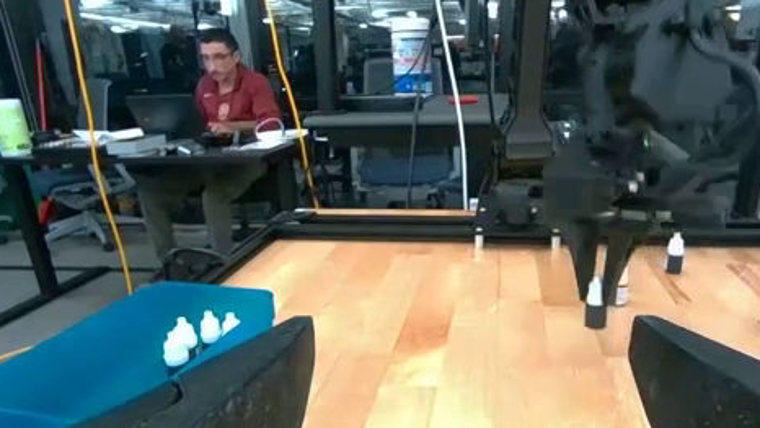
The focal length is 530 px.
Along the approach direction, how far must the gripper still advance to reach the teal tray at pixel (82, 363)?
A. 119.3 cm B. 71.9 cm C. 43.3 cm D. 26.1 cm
D
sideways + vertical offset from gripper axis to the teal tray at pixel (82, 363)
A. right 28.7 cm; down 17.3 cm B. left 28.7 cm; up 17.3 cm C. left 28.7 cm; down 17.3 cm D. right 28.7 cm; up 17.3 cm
C
